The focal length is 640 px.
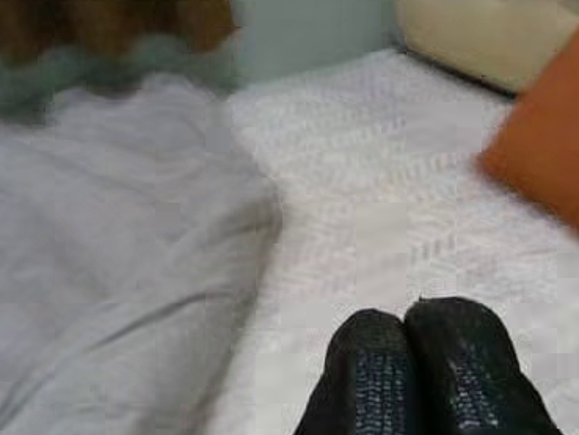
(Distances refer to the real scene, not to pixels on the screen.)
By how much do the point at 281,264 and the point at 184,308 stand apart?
169 millimetres

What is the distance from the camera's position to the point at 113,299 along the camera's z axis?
0.56 meters

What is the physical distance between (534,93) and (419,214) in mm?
198

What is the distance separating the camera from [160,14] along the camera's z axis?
3.430ft

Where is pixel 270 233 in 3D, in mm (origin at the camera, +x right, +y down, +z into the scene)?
(-20, 18, 714)

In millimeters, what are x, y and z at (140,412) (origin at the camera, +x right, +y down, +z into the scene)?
(-98, 128, 420)

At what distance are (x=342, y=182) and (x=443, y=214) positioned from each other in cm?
15.1

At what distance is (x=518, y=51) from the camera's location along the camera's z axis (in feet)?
3.02

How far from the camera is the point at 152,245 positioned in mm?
688

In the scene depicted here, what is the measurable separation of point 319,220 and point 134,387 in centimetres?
35.6

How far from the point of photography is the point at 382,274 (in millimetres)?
641

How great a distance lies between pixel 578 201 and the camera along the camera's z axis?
634mm

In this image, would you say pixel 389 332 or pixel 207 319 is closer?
pixel 389 332

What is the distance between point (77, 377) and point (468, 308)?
0.44m

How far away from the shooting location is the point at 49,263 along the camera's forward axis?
69.1cm

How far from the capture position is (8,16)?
951 mm

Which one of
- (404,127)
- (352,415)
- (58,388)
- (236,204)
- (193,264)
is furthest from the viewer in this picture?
(404,127)

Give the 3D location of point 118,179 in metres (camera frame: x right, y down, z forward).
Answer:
(-0.215, -0.046, 0.844)

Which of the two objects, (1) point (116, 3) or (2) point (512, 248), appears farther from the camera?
(1) point (116, 3)

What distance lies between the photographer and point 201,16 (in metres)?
1.01

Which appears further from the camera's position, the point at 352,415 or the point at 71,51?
the point at 71,51

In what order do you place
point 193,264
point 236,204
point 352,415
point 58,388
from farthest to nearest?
point 236,204 → point 193,264 → point 58,388 → point 352,415

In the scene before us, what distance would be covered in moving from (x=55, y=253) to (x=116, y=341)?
24.6 cm
